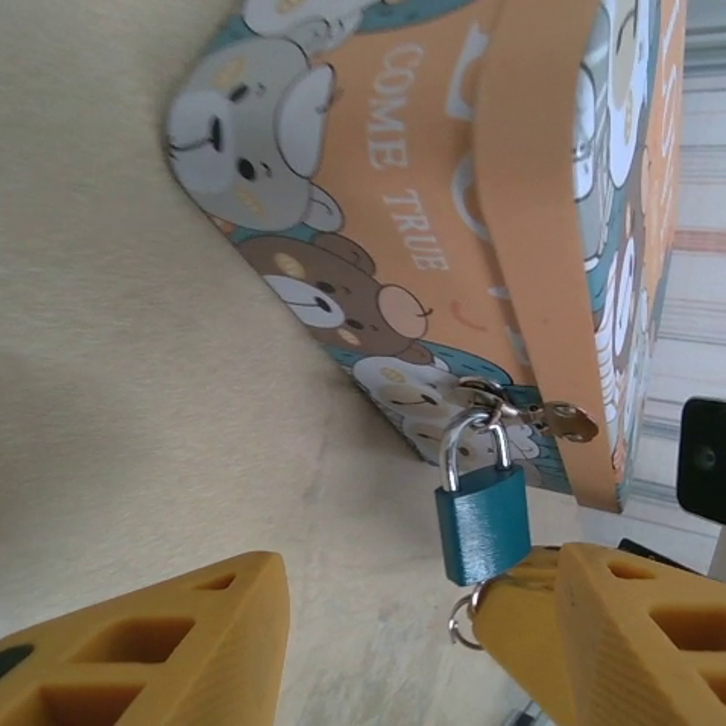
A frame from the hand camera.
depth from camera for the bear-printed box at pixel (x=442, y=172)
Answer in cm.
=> 8.6 cm
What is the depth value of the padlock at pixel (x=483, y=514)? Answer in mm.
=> 145 mm
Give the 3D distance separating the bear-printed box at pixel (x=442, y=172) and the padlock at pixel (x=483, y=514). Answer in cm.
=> 8.9 cm
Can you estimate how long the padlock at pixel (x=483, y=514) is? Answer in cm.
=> 4.3 cm
